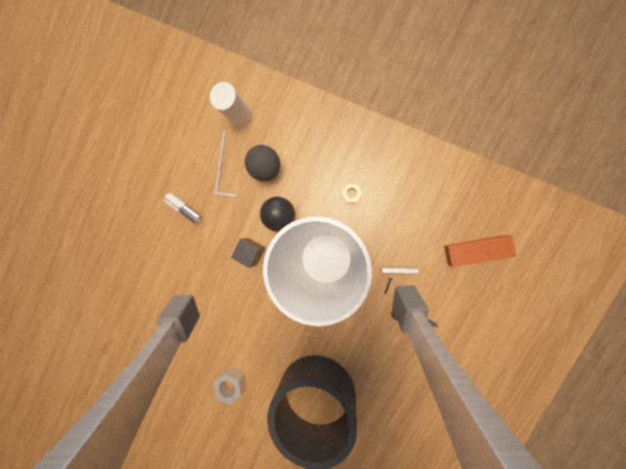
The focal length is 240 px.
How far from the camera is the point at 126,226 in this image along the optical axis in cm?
32.3

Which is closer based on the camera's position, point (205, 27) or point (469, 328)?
point (469, 328)

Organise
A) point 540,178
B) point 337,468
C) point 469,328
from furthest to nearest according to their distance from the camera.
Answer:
1. point 540,178
2. point 337,468
3. point 469,328

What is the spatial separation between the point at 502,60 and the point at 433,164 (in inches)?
45.52

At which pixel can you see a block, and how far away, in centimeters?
(247,252), 27.2 centimeters

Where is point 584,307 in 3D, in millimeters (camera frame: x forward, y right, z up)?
(246, 276, -74)

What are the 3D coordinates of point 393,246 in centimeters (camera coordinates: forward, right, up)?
(27.2, 9.1, -1.4)

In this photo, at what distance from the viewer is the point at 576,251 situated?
246 mm

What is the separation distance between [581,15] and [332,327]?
5.110ft

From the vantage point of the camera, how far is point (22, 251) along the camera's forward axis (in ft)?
1.142

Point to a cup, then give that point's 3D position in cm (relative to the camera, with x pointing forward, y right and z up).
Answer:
[317,271], at (28.2, 0.5, -4.3)

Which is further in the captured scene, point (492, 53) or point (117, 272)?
point (492, 53)

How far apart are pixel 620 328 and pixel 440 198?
4.327ft

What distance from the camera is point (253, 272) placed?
0.975ft

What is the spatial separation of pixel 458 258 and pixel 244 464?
0.359 meters

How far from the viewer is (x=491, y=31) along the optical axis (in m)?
0.991

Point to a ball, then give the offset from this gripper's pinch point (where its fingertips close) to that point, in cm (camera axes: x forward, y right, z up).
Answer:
(277, 213), offset (13.4, -2.9, 5.5)

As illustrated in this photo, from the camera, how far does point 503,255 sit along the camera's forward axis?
244 millimetres

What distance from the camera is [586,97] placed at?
3.102ft

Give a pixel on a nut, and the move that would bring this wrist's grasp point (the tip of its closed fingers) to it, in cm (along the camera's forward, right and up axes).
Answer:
(351, 188), offset (15.4, 5.2, 8.5)

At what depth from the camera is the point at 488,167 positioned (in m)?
0.257
